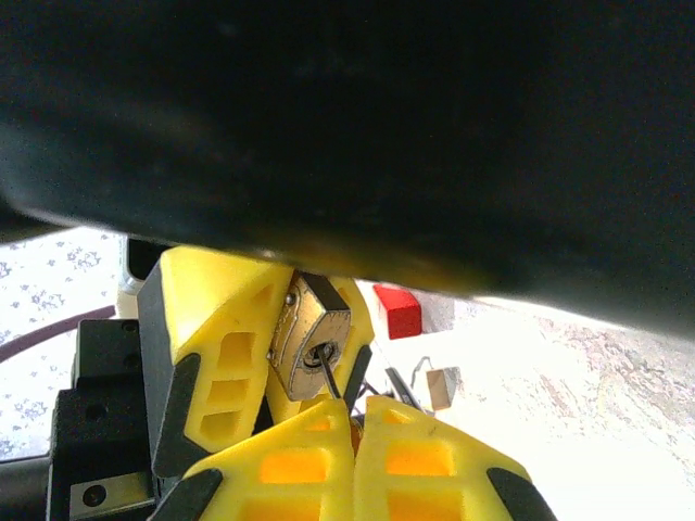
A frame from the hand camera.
What's the range from the camera to point (467, 342) in meters? Tell me briefly. -> Looks like 0.267 m.
How much further from the lens than point (594, 445) is point (508, 406) in meters? Answer in a sentence. -> It's 0.066 m farther away.
point (585, 363) or point (463, 326) nearer to camera
Tell me briefly. -> Going with point (585, 363).
Range to point (390, 342) in meters? Tell me briefly. -> 0.501 m, roughly.
From the camera, how far is point (456, 392) in meters? Tell me briefly. -> Maybe 0.300 m.
Length of the straight line joining point (467, 342) and point (456, 392) in meters? Tell me briefly. -> Around 0.053 m, point to point.
Taking depth into account, what's the distance between point (585, 363) and point (594, 445) in meters? Answer in a sentence. -> They're about 0.031 m apart.
